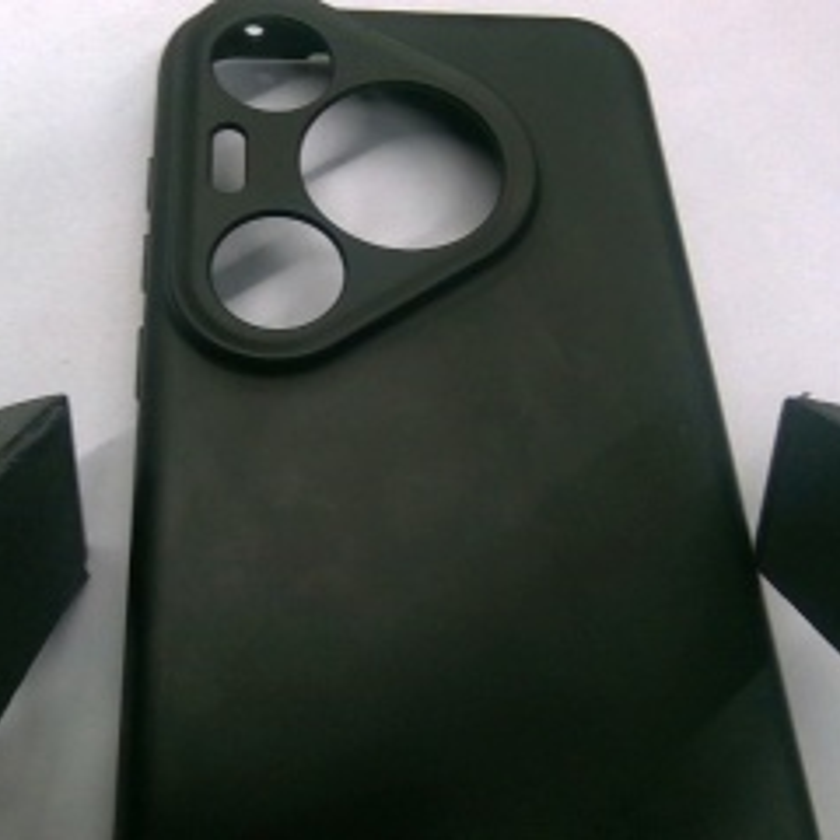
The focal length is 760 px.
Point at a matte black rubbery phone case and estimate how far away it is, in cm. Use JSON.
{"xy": [449, 649], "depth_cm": 9.0}
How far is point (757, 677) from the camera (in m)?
0.090
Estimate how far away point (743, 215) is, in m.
0.125
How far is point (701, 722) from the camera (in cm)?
8.9
